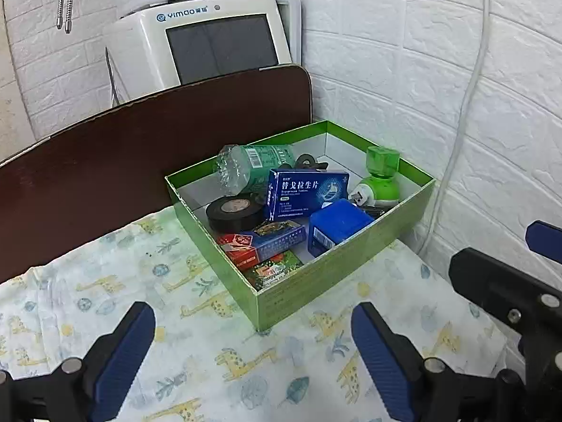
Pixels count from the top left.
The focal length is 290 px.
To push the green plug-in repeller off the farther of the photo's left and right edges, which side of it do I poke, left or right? right
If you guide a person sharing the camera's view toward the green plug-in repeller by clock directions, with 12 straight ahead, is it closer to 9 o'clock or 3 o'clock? 3 o'clock
